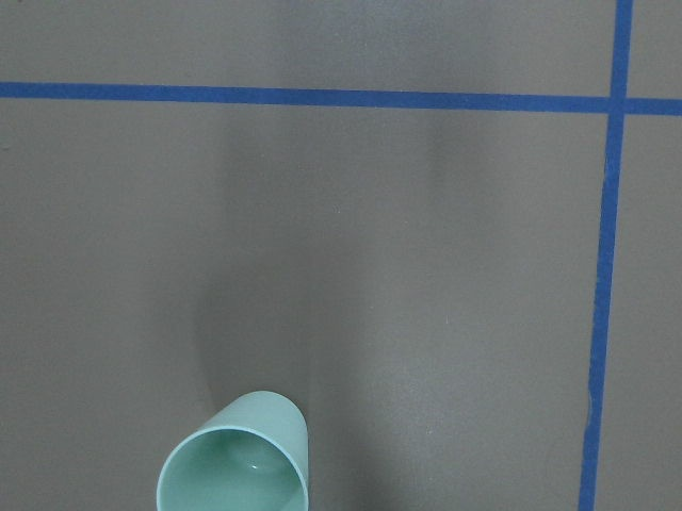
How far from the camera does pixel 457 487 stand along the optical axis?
0.322 m

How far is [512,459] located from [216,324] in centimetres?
21.2

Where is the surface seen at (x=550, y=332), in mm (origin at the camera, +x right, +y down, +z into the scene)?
(134, 51, 314)

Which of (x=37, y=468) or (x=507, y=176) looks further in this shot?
(x=37, y=468)

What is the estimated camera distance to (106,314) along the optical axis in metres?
0.326

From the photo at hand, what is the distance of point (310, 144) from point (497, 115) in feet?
0.388

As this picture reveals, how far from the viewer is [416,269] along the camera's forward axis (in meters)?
0.315

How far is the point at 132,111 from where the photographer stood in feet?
1.040

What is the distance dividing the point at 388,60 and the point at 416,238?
114 mm

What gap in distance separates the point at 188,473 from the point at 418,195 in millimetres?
210

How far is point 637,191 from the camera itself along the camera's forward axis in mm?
306

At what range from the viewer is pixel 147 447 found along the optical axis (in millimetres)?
330

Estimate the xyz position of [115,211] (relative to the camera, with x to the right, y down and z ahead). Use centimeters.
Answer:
(-14.8, -2.8, 32.1)

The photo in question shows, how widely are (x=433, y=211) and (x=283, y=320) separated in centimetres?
12.0

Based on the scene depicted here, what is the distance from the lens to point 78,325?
327mm

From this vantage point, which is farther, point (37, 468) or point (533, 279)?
point (37, 468)

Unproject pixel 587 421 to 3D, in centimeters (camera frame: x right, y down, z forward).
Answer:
(15.9, 10.8, 31.6)

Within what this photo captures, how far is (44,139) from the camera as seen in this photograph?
321 mm

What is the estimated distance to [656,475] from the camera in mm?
317

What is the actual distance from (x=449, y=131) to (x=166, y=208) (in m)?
0.188
